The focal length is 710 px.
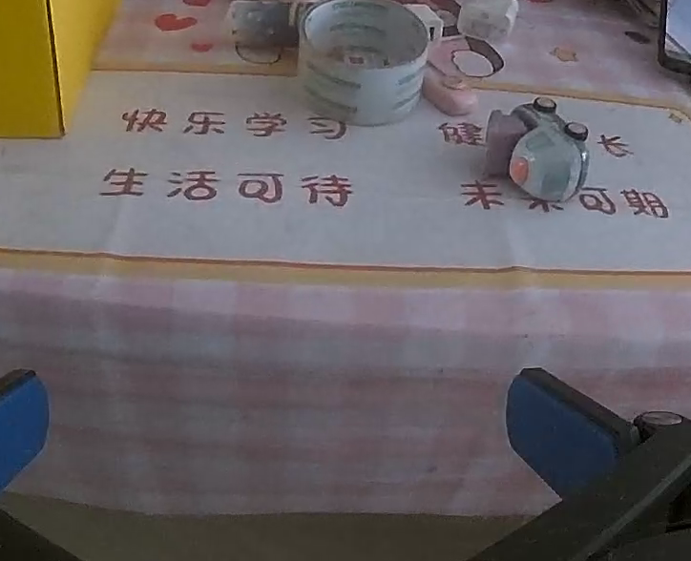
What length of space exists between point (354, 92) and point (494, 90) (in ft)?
0.44

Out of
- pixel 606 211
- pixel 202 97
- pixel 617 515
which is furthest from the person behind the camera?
pixel 202 97

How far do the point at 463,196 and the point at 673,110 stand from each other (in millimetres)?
242

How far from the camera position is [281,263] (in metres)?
0.34

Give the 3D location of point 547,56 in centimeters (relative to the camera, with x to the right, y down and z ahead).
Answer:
(16.7, -17.8, 54.5)

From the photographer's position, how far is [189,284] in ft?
1.05

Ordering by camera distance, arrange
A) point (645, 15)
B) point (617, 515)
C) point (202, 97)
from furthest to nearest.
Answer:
point (645, 15), point (202, 97), point (617, 515)

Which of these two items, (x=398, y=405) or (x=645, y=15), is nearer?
(x=398, y=405)

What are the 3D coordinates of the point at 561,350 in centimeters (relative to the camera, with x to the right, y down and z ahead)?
(10.3, 3.5, 32.9)

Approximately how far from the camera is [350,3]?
445 millimetres

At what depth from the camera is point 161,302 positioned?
0.31 metres

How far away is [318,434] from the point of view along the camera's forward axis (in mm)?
364

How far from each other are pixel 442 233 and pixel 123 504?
25.9 cm

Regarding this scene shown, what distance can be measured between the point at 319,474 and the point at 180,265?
14.6 centimetres

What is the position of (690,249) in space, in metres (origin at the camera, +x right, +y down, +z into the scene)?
(0.202, -0.014, 0.382)

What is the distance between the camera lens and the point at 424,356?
32.6cm

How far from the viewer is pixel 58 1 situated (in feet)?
1.16

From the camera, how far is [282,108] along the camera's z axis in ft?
1.44

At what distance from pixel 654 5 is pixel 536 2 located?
0.411 ft

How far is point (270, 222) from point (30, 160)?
0.476 feet

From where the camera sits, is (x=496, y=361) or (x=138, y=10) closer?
(x=496, y=361)

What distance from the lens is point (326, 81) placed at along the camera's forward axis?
413 mm
